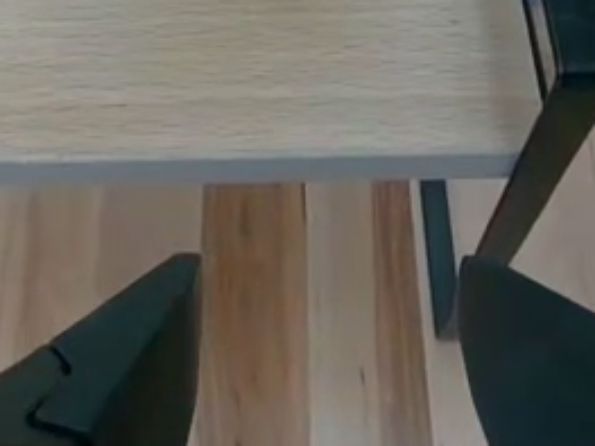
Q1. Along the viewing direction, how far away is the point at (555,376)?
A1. 8.0 cm.

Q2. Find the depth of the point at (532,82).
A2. 16.2 cm.

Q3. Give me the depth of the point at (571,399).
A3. 7.7 cm.

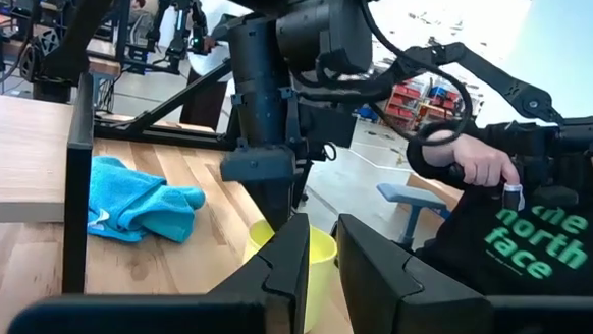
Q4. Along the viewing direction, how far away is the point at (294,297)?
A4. 6.0 cm.

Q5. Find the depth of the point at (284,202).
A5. 27.9 cm.

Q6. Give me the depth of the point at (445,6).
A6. 399.3 cm.

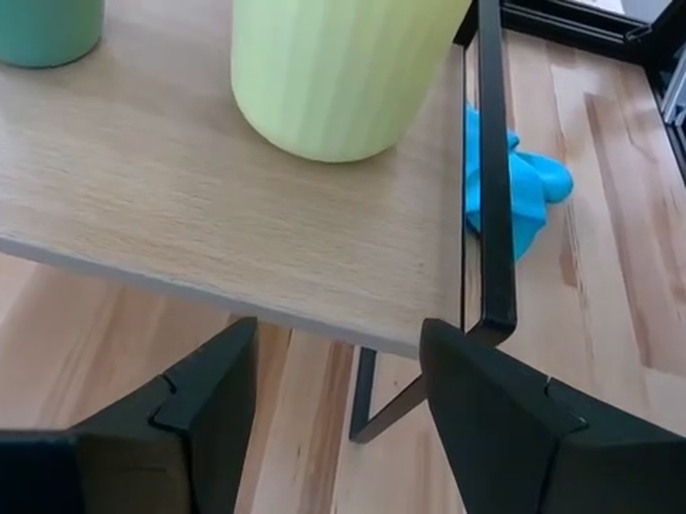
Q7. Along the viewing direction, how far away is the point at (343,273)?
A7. 17.6 cm.

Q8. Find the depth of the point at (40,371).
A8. 26.0 cm.

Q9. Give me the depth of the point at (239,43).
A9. 17.3 cm.

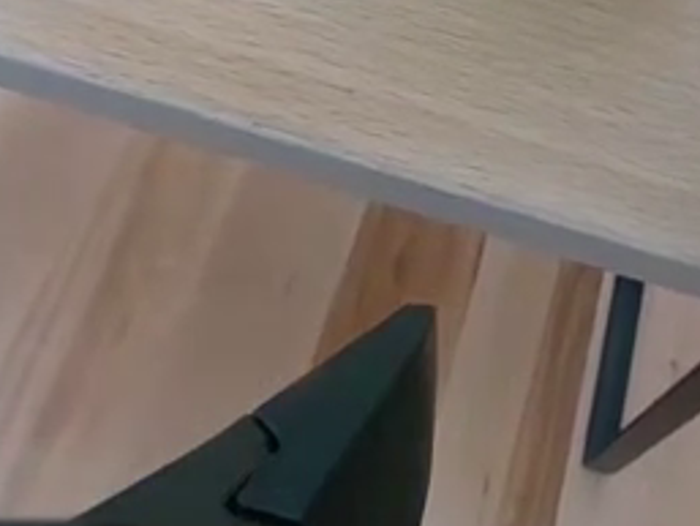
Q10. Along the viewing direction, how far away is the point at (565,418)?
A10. 28.8 cm.

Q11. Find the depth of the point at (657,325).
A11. 30.1 cm.

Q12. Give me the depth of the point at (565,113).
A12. 16.3 cm.

